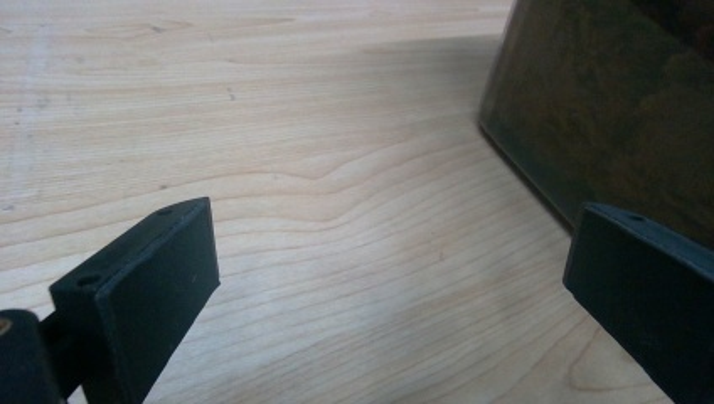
distance from the point located at column 607, row 101 to the point at column 184, row 54?

22.9 cm

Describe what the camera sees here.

Two dark gripper fingers reach in from the lower left and lower right over a pale surface with a wood grain. A dark, blocky object with a straight bottom edge stands at the upper right. The rest of the surface is mostly bare, with a few small marks.

The point at column 361, row 243: less than 8 cm from camera?

nope

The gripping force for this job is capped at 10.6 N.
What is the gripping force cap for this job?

The gripping force is capped at 10.6 N.

Camera distance of the point located at column 607, row 101?

14.5 cm

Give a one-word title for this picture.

Gripper

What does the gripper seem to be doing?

Possibly approaching a dark object

